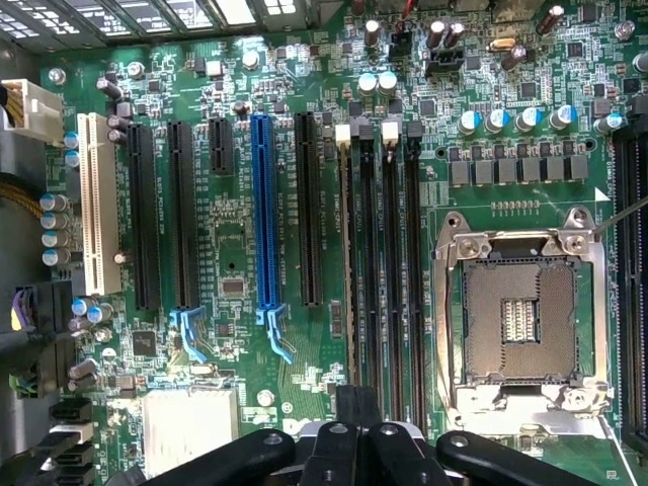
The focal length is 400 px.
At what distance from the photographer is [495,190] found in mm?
184

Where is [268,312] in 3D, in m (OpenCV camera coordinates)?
(-0.024, 0.029, 0.179)

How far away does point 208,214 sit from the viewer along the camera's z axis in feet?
0.646

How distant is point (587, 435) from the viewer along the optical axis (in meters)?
0.169

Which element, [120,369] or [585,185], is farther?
[120,369]

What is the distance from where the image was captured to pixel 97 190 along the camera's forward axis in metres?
0.185

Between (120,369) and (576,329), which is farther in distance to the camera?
(120,369)

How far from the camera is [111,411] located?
7.98 inches

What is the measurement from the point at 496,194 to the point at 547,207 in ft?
0.077

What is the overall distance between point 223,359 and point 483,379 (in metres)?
0.125

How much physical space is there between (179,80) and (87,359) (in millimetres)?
149

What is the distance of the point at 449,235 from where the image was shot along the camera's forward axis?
184mm

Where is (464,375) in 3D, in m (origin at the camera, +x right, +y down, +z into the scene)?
(0.066, 0.060, 0.185)

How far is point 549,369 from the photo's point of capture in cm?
18.2

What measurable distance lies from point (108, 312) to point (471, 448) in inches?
7.07

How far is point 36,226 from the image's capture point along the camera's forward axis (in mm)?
200

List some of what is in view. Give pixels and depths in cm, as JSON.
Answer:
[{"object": "ram", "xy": [351, 273], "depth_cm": 18.9}, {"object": "empty chip socket", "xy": [523, 308], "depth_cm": 18.4}, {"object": "green board", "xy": [232, 232], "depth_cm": 19.6}]
